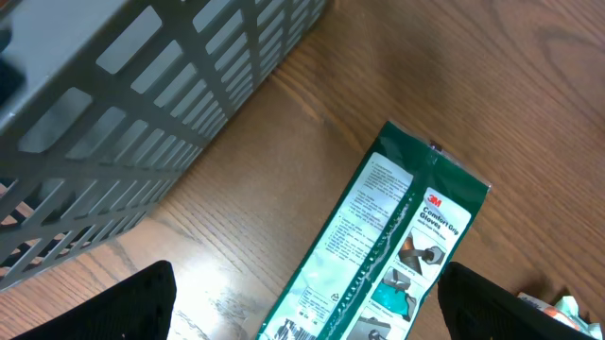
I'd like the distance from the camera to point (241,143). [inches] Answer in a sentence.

The camera is separated from point (241,143) by 13.4 inches.

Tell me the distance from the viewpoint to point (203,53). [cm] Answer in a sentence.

The range from the camera to point (203,53) is 15.4 centimeters.

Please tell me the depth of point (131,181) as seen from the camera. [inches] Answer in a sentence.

The range from the camera to point (131,181) is 7.7 inches.

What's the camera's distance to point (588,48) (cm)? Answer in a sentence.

From where the picture was taken, point (588,48) is about 37.2 centimeters away.

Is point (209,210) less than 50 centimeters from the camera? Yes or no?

yes

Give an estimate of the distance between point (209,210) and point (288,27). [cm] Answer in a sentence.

The actual distance between point (209,210) and point (288,27) is close to 20.1 centimeters.

